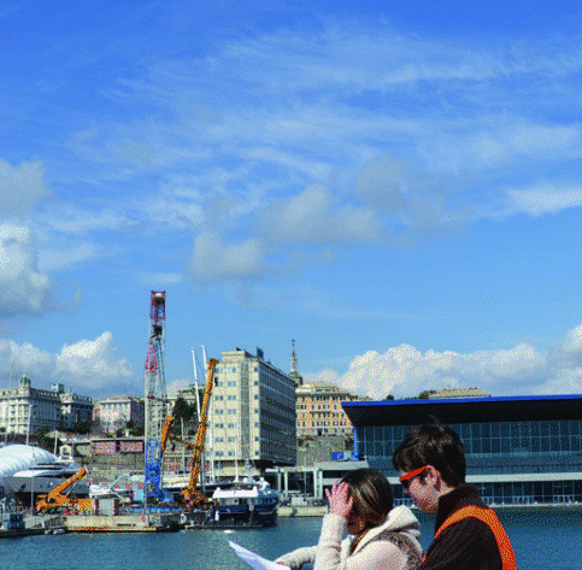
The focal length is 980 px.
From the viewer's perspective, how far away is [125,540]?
2433 inches

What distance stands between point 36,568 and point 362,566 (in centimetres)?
3704

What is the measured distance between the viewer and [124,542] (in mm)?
59022

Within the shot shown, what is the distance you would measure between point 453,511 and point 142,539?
6053 cm

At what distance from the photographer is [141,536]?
217ft

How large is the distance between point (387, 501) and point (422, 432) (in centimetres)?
92

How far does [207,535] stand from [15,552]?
19.2m

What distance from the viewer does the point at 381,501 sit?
21.1 ft

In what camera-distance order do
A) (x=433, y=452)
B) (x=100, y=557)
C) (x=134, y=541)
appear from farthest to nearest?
(x=134, y=541)
(x=100, y=557)
(x=433, y=452)

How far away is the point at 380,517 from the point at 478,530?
1136 millimetres

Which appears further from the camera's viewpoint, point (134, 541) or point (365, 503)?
point (134, 541)

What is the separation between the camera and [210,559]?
45.1 meters

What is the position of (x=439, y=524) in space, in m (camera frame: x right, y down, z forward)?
(0.88, 1.42, 5.81)

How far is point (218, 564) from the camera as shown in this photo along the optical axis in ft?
139

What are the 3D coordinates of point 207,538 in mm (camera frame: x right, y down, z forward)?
(-5460, 16656, 63714)

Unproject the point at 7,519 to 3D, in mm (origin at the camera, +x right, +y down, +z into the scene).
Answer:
(-20417, 16965, 69153)

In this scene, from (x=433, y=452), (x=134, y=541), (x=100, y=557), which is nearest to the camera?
(x=433, y=452)

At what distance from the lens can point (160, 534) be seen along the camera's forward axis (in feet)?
227

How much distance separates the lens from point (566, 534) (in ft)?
184

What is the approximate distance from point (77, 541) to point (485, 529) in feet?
191

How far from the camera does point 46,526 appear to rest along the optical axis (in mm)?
71991

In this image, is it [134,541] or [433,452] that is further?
[134,541]
